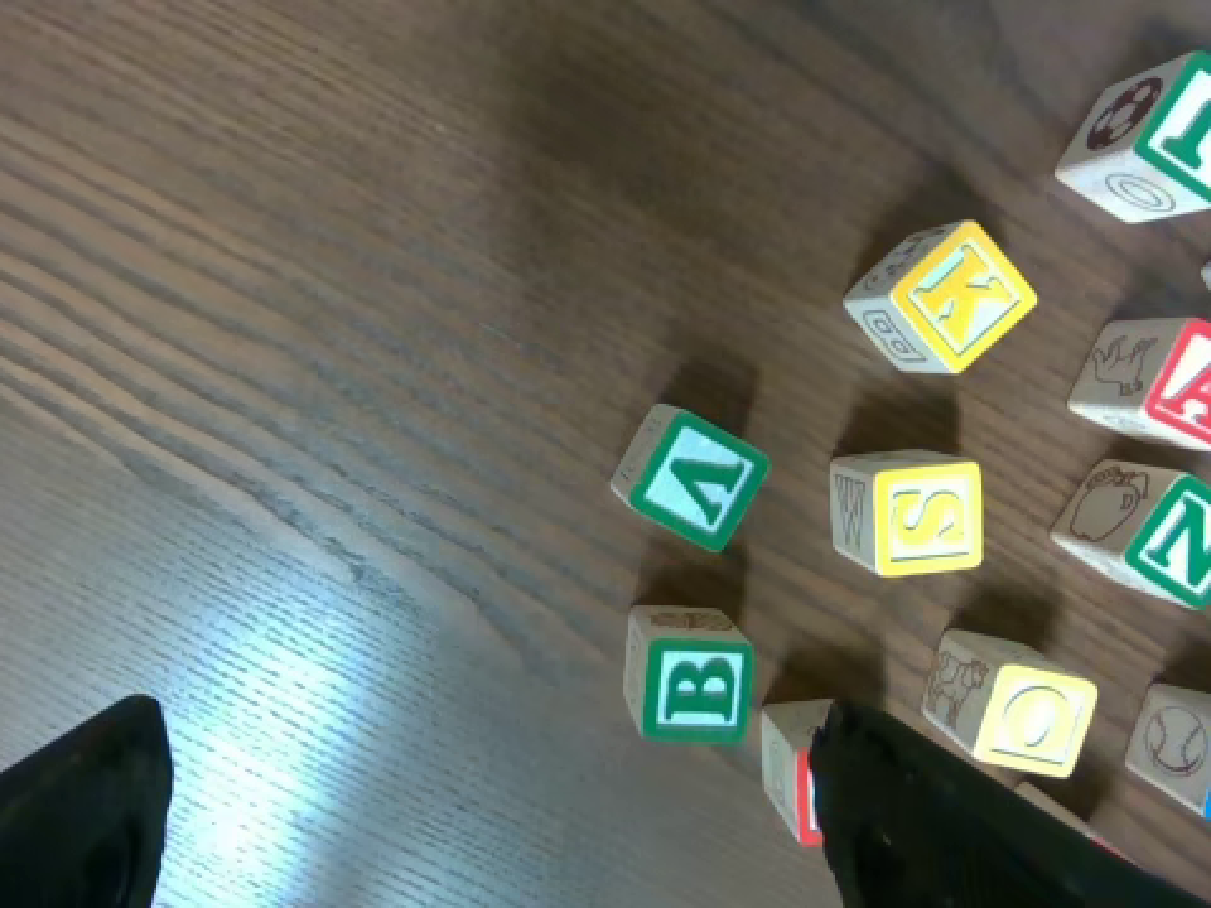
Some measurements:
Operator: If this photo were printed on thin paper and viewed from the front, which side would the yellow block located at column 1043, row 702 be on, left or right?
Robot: Right
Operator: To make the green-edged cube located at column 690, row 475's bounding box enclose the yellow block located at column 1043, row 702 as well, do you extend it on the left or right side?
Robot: Right
